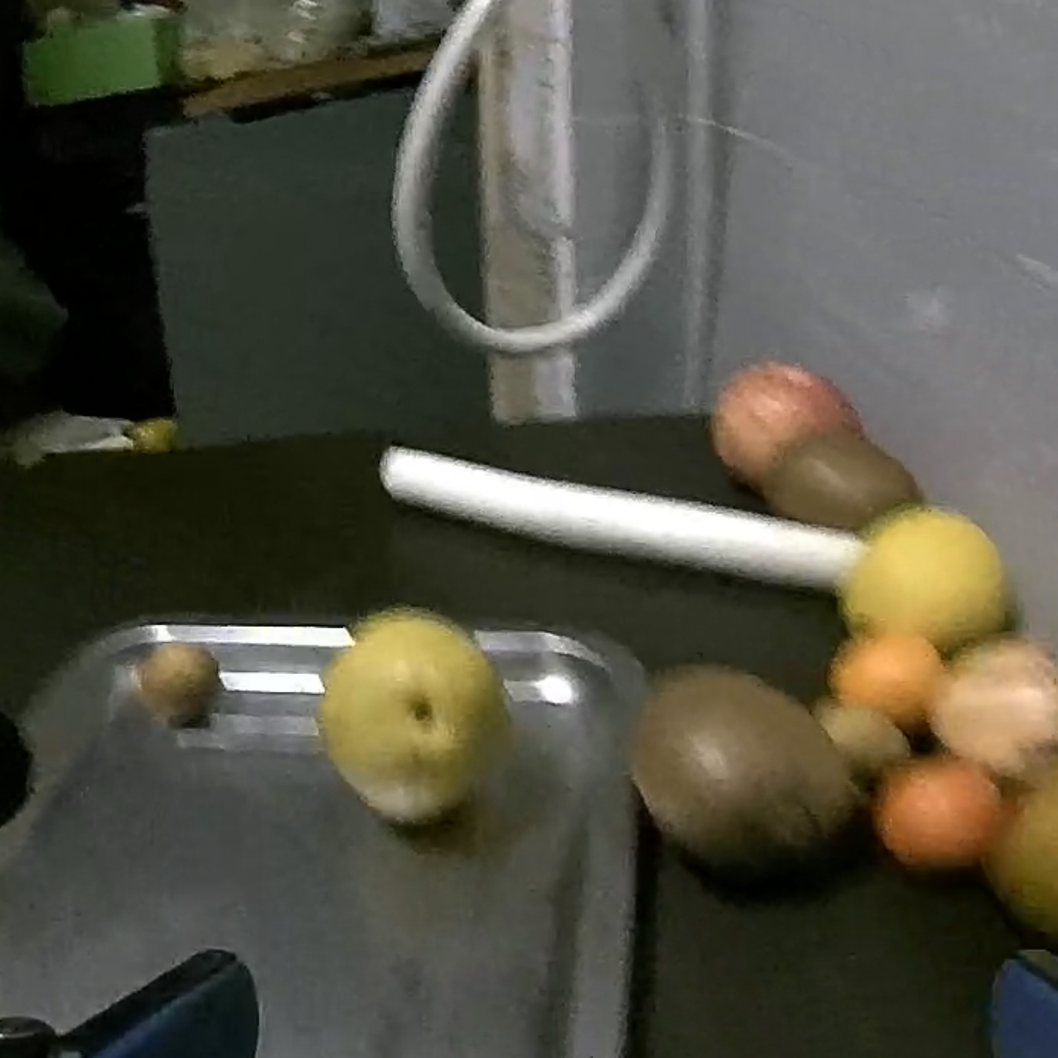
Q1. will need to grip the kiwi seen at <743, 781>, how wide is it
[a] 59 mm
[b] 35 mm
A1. a

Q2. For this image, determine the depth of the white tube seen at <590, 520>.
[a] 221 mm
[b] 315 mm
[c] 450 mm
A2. c

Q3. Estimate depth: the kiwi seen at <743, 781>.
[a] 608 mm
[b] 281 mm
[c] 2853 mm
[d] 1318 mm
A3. b

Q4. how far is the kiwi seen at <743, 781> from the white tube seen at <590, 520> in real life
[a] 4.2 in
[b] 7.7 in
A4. b

